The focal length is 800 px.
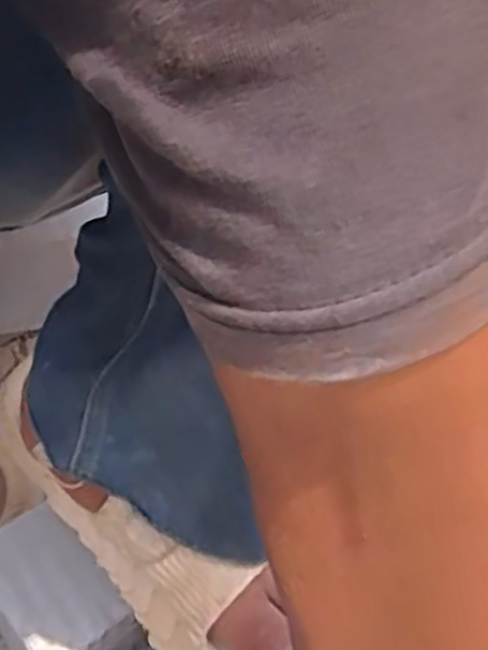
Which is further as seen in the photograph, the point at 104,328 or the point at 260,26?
the point at 104,328

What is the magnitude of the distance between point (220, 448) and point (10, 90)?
0.170m

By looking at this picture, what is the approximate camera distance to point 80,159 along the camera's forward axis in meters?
0.337

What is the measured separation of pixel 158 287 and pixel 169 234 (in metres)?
0.183

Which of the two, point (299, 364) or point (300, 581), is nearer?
point (299, 364)

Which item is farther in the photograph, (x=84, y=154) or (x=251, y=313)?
(x=84, y=154)

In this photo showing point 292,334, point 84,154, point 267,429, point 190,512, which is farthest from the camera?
point 190,512

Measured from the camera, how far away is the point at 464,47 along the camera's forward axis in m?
0.127

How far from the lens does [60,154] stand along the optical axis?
1.102 feet

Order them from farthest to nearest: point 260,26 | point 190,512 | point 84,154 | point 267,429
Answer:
point 190,512, point 84,154, point 267,429, point 260,26

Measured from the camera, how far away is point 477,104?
0.430 ft

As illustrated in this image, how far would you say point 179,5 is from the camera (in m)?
0.117

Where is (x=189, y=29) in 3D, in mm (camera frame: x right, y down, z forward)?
(-8, -44, 118)

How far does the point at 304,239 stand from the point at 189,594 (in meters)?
0.293

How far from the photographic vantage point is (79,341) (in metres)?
0.367

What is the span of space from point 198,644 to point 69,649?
0.321ft

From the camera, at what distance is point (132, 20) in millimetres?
124

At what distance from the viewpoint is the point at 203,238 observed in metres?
0.136

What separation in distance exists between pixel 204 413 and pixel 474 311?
210 millimetres

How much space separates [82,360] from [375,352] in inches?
9.87

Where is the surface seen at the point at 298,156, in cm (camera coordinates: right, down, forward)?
(0.8, -2.6, 12.4)

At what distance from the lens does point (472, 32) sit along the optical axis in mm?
127

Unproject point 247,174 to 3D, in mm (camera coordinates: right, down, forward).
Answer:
(0, -23, 125)
